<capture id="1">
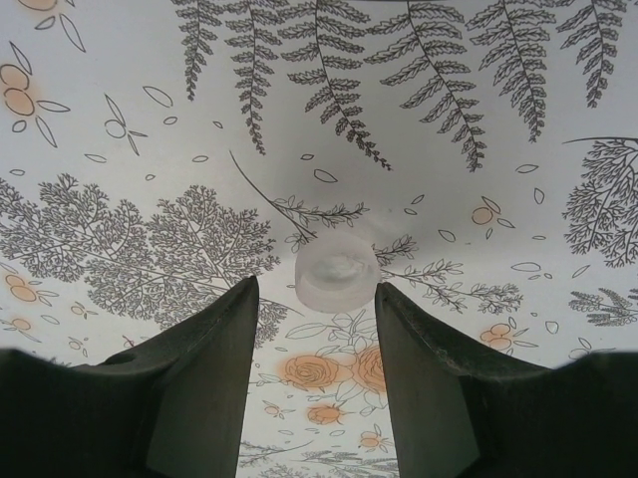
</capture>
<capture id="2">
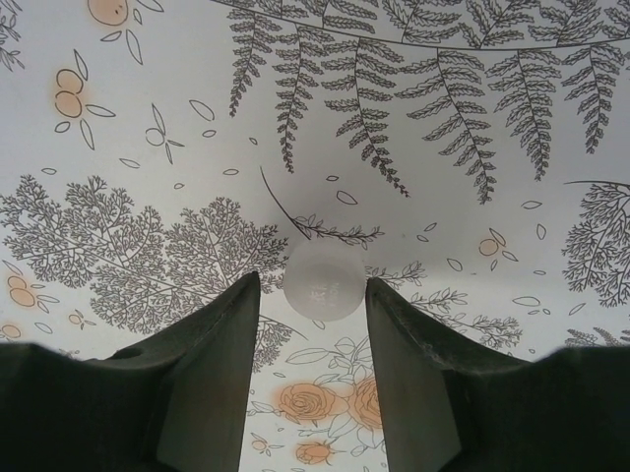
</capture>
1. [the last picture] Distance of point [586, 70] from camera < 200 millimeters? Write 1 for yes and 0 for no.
1
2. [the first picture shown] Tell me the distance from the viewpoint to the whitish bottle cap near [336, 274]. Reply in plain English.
Around 161 millimeters.
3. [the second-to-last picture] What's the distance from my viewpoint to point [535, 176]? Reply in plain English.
132 millimeters.
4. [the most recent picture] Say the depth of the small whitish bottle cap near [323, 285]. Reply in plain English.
Close to 143 millimeters.
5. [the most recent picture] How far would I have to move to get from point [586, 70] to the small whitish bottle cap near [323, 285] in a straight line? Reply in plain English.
Looks like 111 millimeters.
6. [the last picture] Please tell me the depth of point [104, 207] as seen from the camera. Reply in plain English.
Roughly 153 millimeters.
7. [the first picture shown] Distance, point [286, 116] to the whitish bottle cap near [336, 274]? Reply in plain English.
roughly 67 millimeters
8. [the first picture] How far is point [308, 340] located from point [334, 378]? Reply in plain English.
Approximately 32 millimeters.
